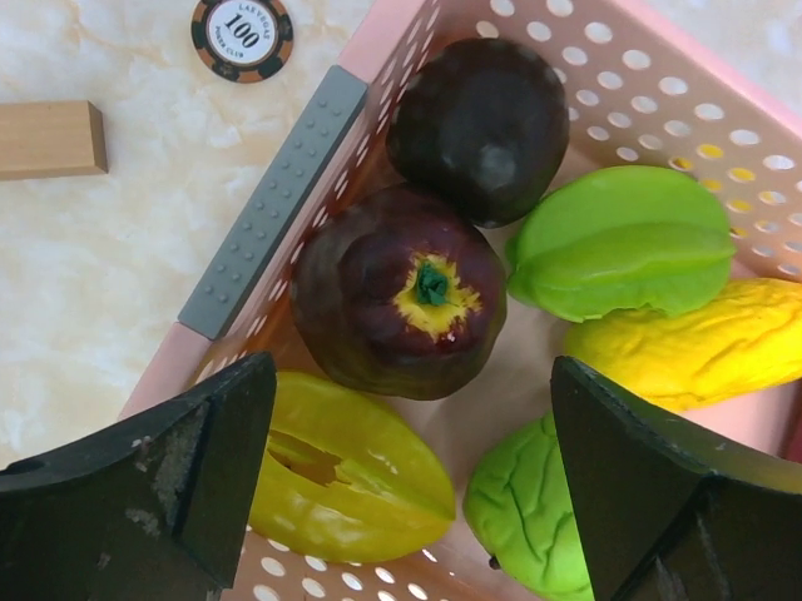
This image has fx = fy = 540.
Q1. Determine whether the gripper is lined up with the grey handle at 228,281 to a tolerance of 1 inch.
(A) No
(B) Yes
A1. A

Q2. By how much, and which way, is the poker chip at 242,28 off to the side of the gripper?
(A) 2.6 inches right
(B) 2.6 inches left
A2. B

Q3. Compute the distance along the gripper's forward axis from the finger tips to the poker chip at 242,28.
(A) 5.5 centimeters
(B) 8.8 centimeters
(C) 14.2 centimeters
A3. C

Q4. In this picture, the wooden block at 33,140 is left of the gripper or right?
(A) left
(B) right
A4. A

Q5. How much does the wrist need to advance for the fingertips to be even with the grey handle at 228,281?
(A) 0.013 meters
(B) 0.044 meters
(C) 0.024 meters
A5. A

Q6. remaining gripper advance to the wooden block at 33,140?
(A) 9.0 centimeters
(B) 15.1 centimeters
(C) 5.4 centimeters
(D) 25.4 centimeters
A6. A

